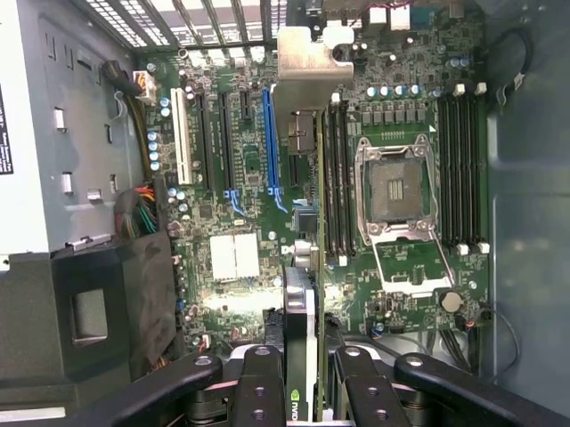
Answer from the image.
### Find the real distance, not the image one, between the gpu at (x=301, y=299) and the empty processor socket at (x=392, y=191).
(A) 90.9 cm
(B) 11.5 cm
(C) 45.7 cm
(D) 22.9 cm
(D)

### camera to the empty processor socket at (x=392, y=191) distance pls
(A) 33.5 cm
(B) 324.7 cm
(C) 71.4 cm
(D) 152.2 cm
(A)

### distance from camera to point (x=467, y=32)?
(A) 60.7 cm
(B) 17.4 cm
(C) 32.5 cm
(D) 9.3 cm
(C)

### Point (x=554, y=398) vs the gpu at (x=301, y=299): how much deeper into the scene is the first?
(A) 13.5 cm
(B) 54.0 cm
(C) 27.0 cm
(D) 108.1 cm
(A)

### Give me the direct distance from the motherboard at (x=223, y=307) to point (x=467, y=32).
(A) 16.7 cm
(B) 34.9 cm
(B)

